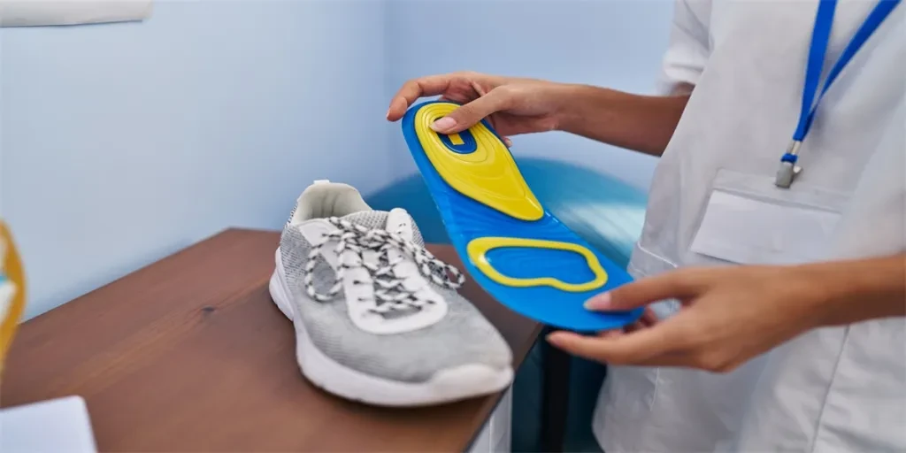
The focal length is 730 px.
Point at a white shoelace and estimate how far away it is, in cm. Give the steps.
Location: (381, 270)
Edges: (309, 252), (463, 280)
Size in the image = √((463 − 309)² + (280 − 252)²) = 157 px
Physical size ≈ 12.7 cm
Distance from the camera = focal length × physical size ÷ size in the image = 730 × 12.7 ÷ 157 = 59.1 cm
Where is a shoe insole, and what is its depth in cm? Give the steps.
Location: (510, 226)
Edges: (408, 112), (600, 330)
Size in the image = √((600 − 408)² + (330 − 112)²) = 290 px
Physical size ≈ 24.6 cm
Distance from the camera = focal length × physical size ÷ size in the image = 730 × 24.6 ÷ 290 = 61.9 cm
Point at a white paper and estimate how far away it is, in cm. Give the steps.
Location: (763, 230)
Edges: (700, 228), (830, 234)
Size in the image = √((830 − 700)² + (234 − 228)²) = 130 px
Physical size ≈ 11.3 cm
Distance from the camera = focal length × physical size ÷ size in the image = 730 × 11.3 ÷ 130 = 63.5 cm
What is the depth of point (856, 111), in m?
0.573
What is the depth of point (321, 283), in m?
0.570
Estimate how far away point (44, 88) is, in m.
0.626
